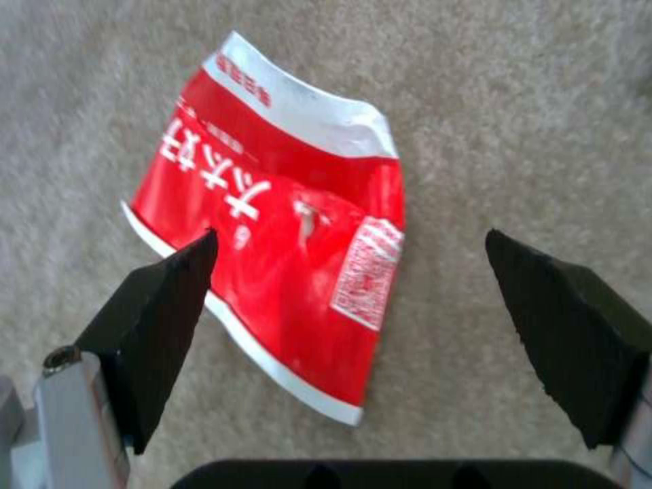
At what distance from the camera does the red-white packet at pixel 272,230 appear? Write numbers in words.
Seventeen centimetres

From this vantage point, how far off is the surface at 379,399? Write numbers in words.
Sixteen centimetres

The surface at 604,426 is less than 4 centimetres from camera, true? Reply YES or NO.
NO

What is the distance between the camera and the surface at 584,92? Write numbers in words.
Nineteen centimetres

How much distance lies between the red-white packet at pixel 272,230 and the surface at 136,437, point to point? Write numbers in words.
Ten centimetres

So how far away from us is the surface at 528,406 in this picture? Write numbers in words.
Fifteen centimetres

